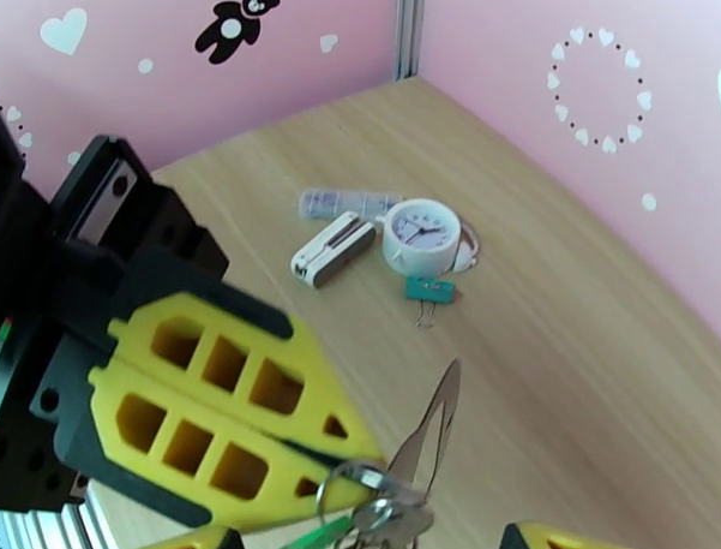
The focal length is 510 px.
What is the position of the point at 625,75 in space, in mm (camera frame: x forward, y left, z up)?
(522, -326, 252)

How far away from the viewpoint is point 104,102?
2.088 ft

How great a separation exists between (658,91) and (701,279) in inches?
9.50

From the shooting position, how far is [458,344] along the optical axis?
51.4 cm

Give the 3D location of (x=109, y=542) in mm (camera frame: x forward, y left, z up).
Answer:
(370, 234, -243)

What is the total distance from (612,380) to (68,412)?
20.64 inches

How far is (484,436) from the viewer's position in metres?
0.450

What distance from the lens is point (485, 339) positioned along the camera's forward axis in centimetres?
52.0

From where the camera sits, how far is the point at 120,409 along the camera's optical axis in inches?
3.66

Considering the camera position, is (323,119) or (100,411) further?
(323,119)

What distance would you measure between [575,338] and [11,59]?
31.43 inches

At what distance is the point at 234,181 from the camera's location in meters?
0.669

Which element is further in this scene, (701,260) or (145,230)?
(701,260)

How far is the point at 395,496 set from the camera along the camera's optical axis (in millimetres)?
105

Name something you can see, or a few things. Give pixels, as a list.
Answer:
- keyring (383, 521)

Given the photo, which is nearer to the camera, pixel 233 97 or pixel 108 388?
pixel 108 388

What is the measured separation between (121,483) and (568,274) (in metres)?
0.577

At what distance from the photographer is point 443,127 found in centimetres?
76.0
